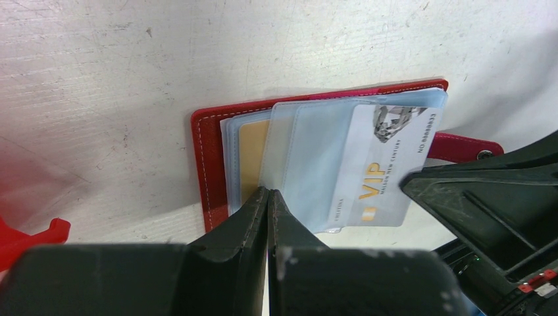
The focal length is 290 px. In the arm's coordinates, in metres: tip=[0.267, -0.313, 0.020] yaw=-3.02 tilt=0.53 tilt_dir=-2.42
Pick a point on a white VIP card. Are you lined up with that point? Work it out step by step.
White VIP card: at (392, 130)
Spot straight below the gripper: (258, 180)
Gap right in the image ≈ 0.077 m
Gap up in the image ≈ 0.021 m
Image right, in the arm's axes = (cos(yaw), sin(yaw)) = (cos(-3.02), sin(-3.02)) = (-0.993, -0.121)
Image up, in the arm's axes = (-sin(yaw), cos(yaw)) = (0.121, -0.993)
Move = gap right × image right + gap up × image up = 0.077 × (-0.993, -0.121) + 0.021 × (0.121, -0.993) = (-0.074, -0.030) m
Target = tip + move = (0.267, -0.313) + (-0.074, -0.030) = (0.193, -0.343) m
Distance to move = √((-0.074)² + (-0.030)²) = 0.080 m
Lined up (within 0.02 m)? 0.080 ≥ 0.02, so no
